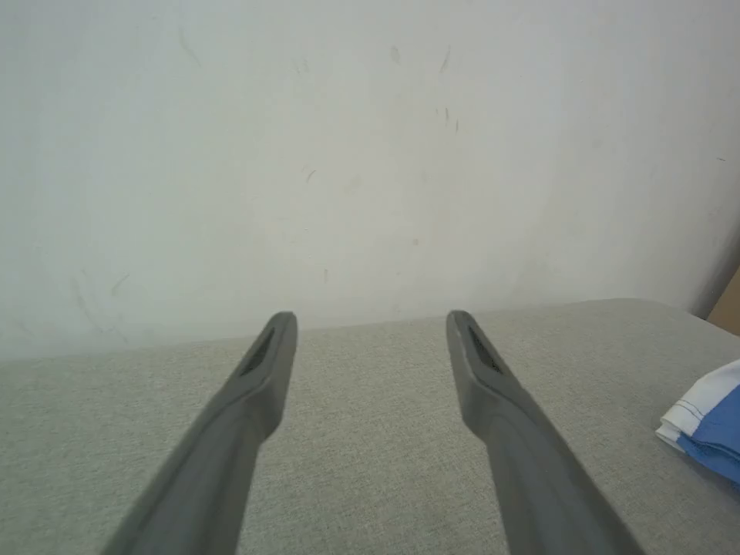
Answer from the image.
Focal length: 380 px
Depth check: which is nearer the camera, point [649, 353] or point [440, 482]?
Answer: point [440, 482]
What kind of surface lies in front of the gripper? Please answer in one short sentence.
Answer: It is a grey surface with a fabric-like texture.
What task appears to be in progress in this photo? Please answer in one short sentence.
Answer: No definite task is evident, as the open gripper is holding nothing.
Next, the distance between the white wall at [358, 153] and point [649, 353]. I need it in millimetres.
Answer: 388 mm
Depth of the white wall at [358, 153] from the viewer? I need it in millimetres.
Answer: 443 mm
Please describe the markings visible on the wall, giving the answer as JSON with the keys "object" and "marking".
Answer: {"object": "wall", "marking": "scattered dark scuffs and smudges"}
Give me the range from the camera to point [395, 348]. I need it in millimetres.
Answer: 343 mm
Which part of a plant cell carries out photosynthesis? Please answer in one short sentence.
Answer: Photosynthesis takes place in the chloroplasts.
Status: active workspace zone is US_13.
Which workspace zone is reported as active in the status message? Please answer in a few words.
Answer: Zone US_13.
